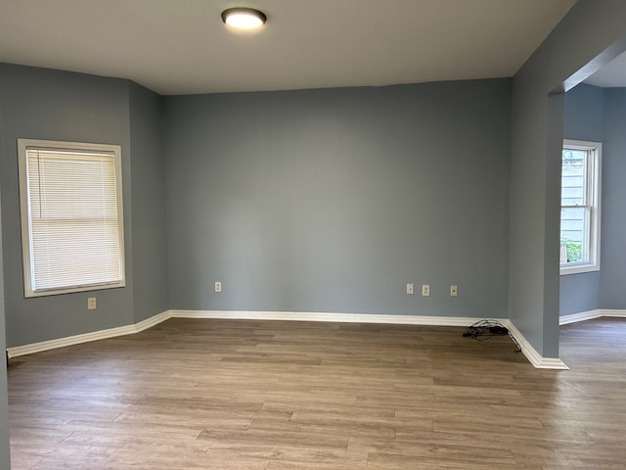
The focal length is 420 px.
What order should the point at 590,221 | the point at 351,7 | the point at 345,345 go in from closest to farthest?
1. the point at 351,7
2. the point at 345,345
3. the point at 590,221

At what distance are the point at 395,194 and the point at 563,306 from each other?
7.42 ft

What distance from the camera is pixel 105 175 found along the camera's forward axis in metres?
4.22

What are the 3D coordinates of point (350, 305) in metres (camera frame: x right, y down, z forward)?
(0.42, 0.79, 4.72)

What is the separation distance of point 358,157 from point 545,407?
2.93 meters

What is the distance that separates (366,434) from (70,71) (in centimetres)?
406

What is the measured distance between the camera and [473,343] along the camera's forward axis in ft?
12.9

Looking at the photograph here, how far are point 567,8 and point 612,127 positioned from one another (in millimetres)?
2790

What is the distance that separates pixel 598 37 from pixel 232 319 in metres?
4.13

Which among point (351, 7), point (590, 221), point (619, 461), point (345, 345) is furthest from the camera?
point (590, 221)

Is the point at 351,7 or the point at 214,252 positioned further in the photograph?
the point at 214,252

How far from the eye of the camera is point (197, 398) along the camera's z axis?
2.87m

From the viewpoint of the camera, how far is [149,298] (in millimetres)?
4641

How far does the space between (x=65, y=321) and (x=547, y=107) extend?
15.1 feet

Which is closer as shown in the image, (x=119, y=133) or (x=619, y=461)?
(x=619, y=461)

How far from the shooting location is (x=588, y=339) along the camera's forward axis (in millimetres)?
4059

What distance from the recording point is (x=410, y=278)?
15.1 ft

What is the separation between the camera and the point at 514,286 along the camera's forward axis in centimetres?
418

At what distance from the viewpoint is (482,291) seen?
449 centimetres

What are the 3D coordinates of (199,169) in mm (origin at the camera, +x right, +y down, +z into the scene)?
(-1328, -758, 4883)

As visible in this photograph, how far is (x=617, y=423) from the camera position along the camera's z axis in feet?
8.15

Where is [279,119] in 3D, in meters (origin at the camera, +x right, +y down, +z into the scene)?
(-0.38, -1.30, 4.72)
